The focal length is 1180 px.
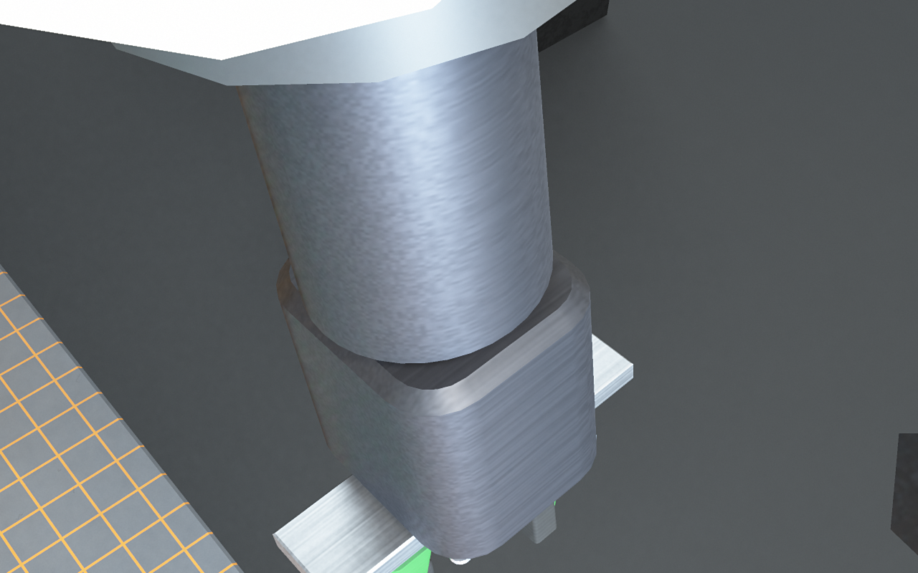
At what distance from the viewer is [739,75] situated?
215.5 cm

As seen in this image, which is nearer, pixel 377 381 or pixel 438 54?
pixel 438 54

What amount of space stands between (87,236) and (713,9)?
1234 millimetres

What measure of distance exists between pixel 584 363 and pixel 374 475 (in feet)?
0.165

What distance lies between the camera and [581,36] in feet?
7.246

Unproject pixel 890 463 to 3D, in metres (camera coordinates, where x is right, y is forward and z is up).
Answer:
(0.602, 1.651, -0.248)

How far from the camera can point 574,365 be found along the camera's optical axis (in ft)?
0.717

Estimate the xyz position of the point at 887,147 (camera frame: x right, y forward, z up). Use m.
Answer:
(0.742, 2.050, 0.242)

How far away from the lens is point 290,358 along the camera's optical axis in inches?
68.08

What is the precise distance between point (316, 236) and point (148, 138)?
1902mm

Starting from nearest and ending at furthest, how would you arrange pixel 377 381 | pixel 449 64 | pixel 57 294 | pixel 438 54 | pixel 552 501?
pixel 438 54
pixel 449 64
pixel 377 381
pixel 552 501
pixel 57 294

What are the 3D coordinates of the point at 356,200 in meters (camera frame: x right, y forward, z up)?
(-0.015, 0.174, 0.013)

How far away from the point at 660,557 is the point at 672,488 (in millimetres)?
107

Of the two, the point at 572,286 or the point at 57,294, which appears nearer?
the point at 572,286

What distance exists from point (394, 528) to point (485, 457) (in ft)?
0.137

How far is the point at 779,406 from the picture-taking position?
170.5 cm

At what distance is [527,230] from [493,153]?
0.072 feet

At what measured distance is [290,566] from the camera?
1.525 meters

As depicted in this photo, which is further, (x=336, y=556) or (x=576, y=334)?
(x=336, y=556)

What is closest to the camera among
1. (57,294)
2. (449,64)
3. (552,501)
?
(449,64)

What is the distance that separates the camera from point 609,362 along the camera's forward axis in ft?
0.887

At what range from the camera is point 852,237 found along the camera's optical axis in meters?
1.916

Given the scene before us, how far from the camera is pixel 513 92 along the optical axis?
0.564 feet
